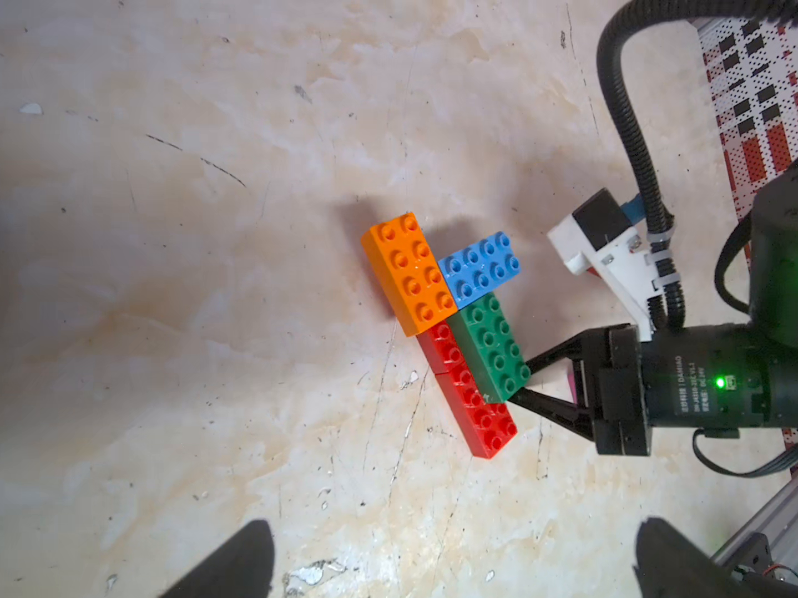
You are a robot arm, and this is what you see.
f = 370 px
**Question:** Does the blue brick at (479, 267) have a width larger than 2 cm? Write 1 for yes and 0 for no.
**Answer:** 1

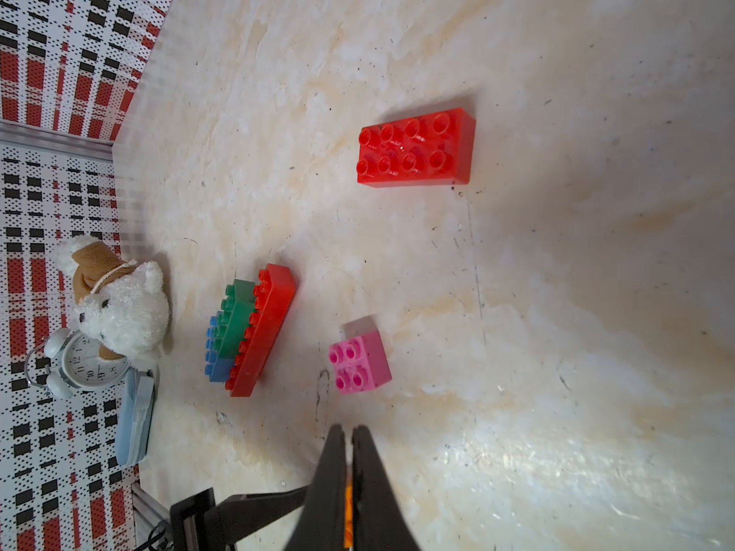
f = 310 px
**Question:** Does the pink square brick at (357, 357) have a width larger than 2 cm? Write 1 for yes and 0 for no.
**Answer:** 1

